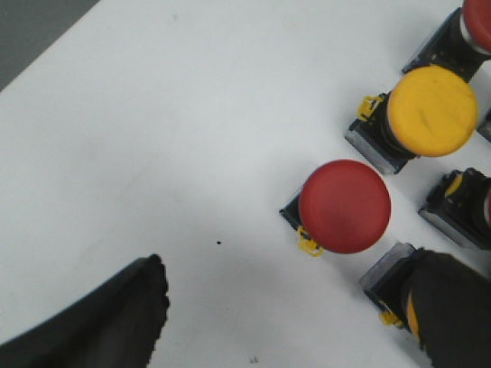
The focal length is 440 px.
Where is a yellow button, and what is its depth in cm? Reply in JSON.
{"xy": [431, 106], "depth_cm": 18.6}
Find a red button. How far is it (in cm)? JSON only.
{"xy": [344, 199], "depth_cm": 18.0}
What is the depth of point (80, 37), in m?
0.246
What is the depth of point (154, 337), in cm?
11.7
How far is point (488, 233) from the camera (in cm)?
20.8
